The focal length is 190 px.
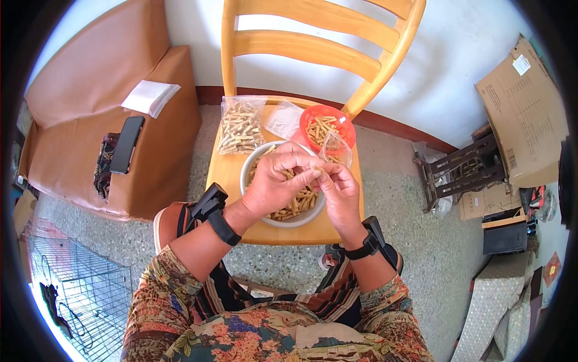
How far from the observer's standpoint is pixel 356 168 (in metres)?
0.530

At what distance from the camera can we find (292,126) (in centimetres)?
51.3

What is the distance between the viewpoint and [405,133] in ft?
3.599

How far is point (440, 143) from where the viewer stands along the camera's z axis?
43.19 inches

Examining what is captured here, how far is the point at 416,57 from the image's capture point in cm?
50.6

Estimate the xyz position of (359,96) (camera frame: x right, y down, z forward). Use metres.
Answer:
(0.198, -0.252, 0.478)

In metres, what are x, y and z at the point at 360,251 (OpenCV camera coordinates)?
(0.125, 0.127, 0.309)

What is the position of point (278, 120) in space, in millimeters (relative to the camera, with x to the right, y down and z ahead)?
(-39, -177, 512)

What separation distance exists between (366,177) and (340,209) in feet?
2.583

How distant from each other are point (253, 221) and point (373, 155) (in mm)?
1000

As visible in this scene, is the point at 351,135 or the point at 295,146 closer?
the point at 295,146

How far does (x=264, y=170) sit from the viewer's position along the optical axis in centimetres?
26.1

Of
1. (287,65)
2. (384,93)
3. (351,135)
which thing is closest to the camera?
(351,135)

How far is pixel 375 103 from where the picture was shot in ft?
2.982

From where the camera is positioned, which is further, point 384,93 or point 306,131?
point 384,93

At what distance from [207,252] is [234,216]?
0.069 metres

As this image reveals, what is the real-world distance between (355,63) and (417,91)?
24.19 inches

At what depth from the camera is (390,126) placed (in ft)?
3.511

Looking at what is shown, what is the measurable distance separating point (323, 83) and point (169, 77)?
655 mm

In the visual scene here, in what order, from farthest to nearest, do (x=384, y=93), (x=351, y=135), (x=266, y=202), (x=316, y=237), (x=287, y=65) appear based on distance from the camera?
(x=384, y=93) > (x=287, y=65) > (x=351, y=135) > (x=316, y=237) > (x=266, y=202)

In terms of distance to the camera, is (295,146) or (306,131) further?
(306,131)

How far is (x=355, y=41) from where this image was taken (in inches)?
19.65

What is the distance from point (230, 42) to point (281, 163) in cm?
28.9
